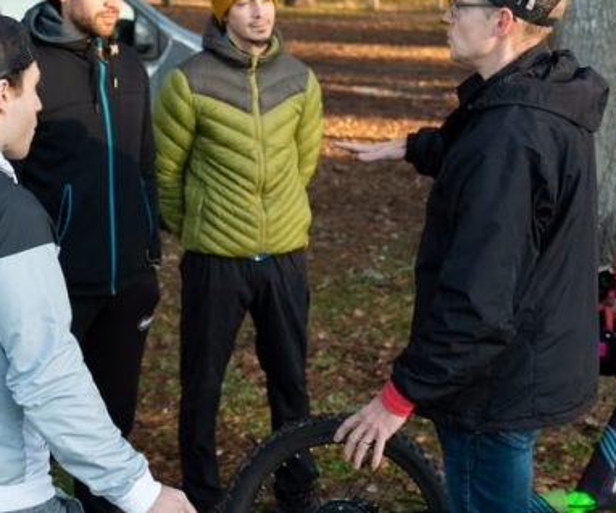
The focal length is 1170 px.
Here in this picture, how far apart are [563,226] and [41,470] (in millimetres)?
1330

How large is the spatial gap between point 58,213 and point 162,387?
2425 mm

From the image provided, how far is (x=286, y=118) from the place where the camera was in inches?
167

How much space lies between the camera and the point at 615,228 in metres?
7.78

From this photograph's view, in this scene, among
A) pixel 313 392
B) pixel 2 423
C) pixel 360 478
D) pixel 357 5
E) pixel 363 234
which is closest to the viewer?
pixel 2 423

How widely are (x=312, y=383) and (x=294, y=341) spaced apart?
1871 mm

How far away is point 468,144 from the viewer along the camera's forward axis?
8.98 ft

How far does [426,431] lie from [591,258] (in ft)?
9.33

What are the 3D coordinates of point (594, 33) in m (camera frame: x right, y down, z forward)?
(1.84, -1.43, 7.55)

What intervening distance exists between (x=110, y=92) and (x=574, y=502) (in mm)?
2008

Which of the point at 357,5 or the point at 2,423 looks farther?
the point at 357,5

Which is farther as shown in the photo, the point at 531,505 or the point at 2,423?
the point at 531,505

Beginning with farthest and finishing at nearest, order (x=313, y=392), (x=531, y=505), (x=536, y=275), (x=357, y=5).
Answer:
1. (x=357, y=5)
2. (x=313, y=392)
3. (x=531, y=505)
4. (x=536, y=275)

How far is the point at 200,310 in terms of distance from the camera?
13.9ft

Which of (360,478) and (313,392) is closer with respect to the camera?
(360,478)

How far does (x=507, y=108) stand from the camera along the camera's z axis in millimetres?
2729

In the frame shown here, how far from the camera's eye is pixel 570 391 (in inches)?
115

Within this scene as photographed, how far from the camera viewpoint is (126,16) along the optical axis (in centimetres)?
1004

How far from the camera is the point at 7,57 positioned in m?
2.35

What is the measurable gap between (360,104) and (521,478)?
504 inches

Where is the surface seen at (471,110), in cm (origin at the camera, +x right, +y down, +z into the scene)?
(40, -35, 284)

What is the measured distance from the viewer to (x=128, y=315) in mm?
4120

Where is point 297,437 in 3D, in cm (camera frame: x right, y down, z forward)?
(-3, 57, 369)
